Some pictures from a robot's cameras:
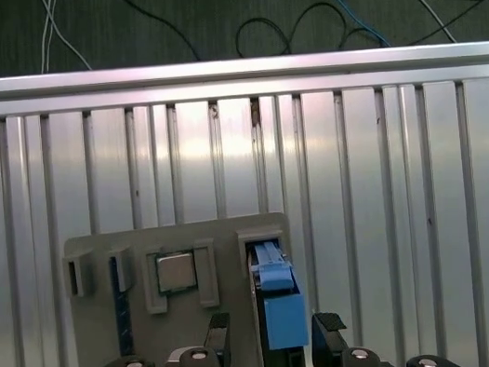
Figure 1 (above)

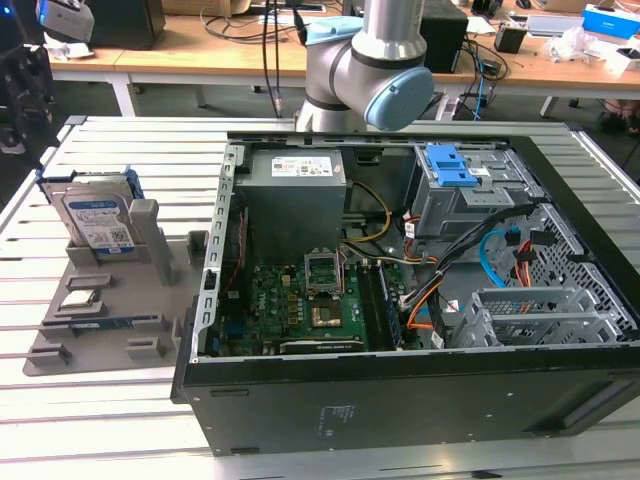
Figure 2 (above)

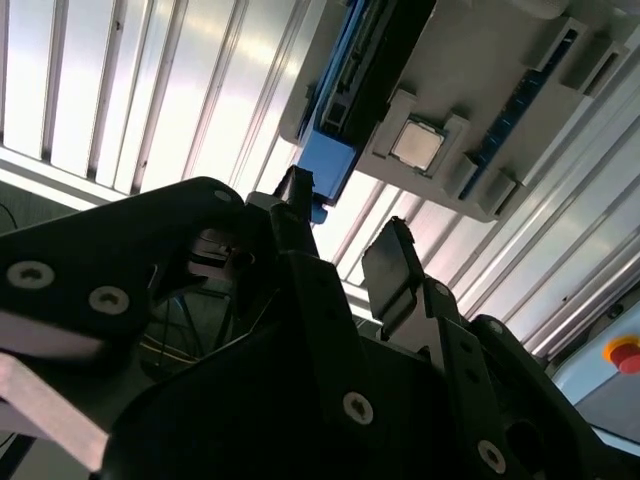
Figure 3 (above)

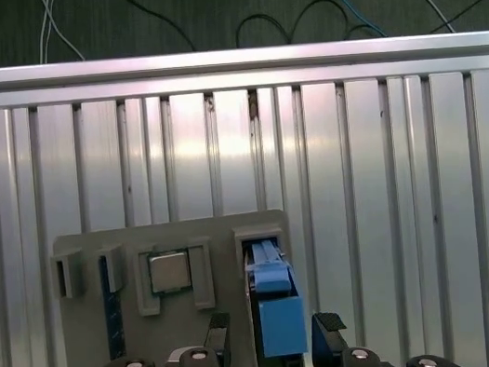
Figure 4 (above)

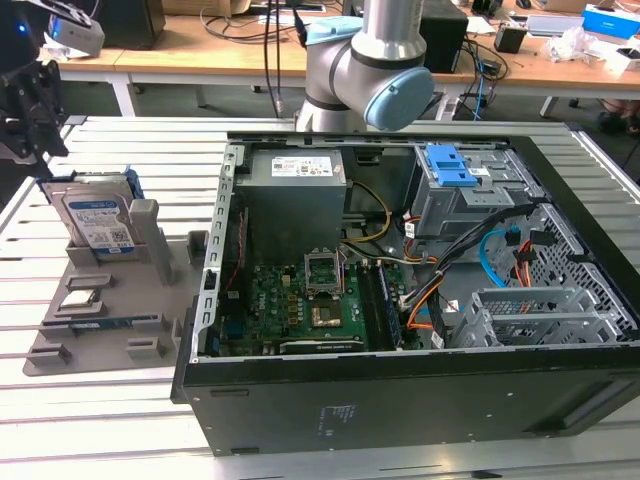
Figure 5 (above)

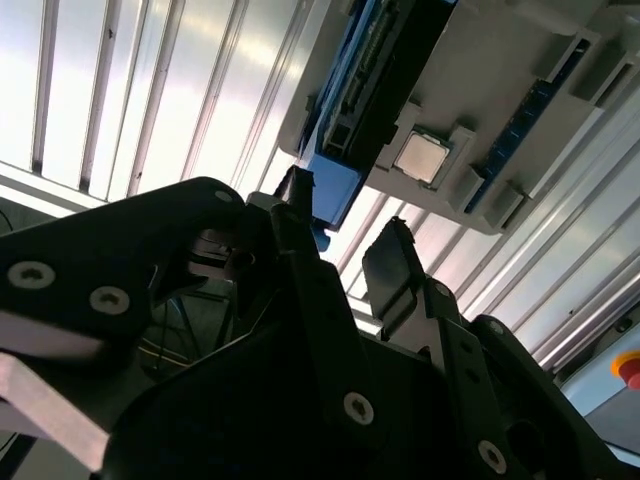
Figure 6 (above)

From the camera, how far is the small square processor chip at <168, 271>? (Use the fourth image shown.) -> 31.4 cm
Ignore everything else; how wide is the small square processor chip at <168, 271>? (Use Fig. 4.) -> 3.3 cm
